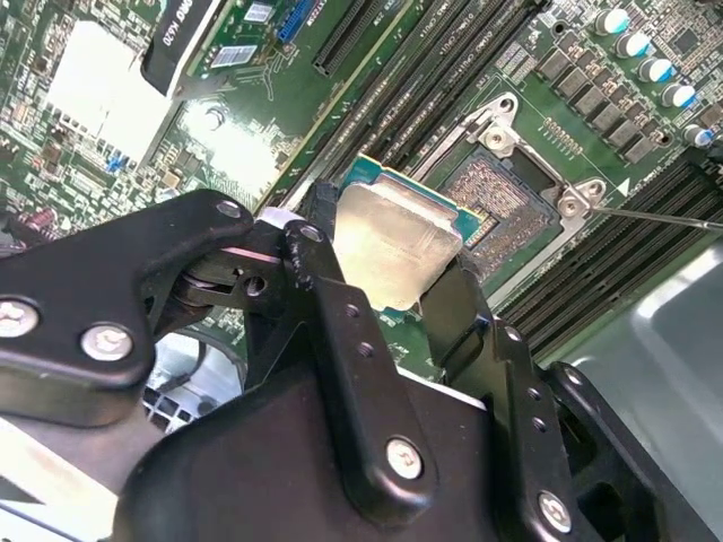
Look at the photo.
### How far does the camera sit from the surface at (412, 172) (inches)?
8

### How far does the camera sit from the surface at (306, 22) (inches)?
7

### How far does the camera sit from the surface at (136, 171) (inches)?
8

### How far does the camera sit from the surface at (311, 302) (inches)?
3

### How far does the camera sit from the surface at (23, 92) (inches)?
8

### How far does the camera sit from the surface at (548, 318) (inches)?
9

